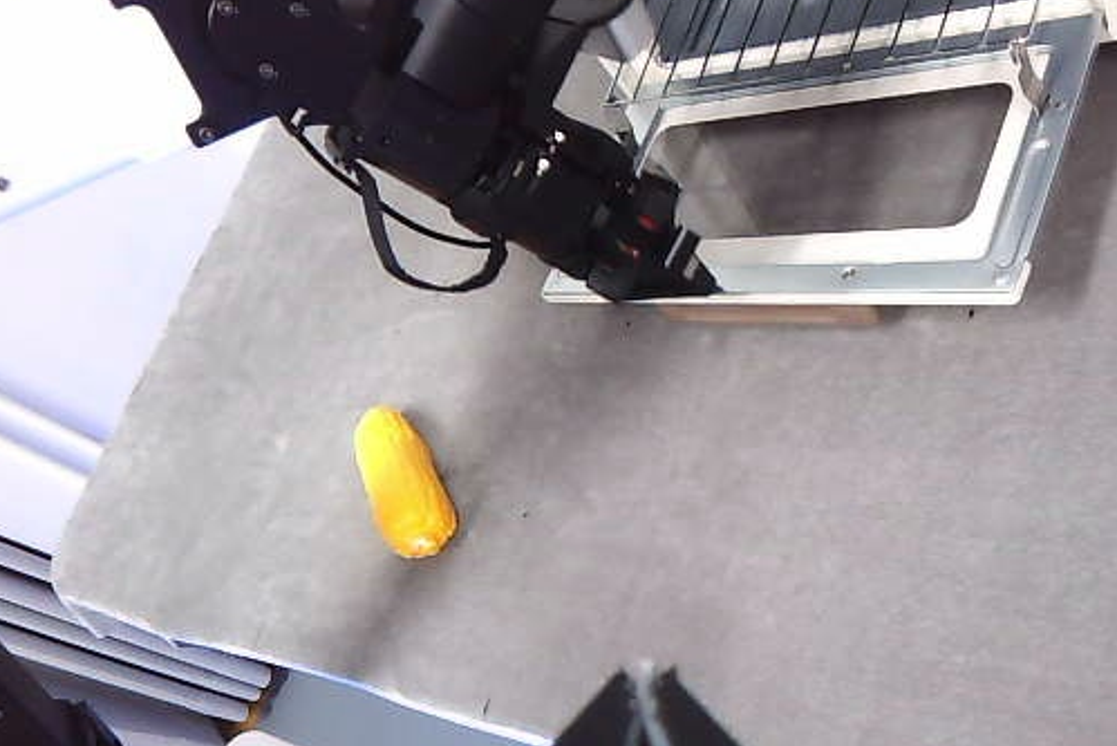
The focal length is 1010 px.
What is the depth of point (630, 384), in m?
0.604
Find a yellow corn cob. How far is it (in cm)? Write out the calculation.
Position in the image: (412, 507)
Endpoints: (368, 496), (436, 466)
Size in pixels = √((436 - 368)² + (496 - 466)²) = 74 px
Actual size ≈ 4.5 cm
Depth = focal length × actual size / size in pixels = 1010 × 4.5 / 74 = 61.4 cm
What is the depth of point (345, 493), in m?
0.699
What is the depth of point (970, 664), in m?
0.433
